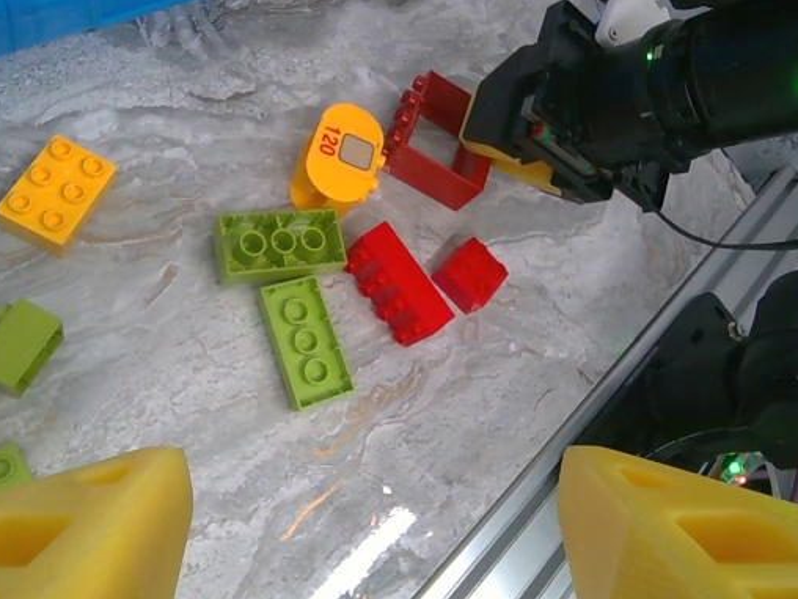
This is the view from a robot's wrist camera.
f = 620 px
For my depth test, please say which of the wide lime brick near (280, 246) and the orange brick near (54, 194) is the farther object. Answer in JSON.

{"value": "wide lime brick"}

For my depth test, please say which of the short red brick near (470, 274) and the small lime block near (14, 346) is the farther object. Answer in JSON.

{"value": "short red brick"}

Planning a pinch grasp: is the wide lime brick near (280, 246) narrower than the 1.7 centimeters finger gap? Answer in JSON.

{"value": false}

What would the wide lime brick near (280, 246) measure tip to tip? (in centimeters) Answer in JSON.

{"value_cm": 6.7}

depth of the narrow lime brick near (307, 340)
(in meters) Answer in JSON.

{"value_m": 0.315}

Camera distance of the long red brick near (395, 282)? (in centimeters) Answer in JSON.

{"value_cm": 32.3}

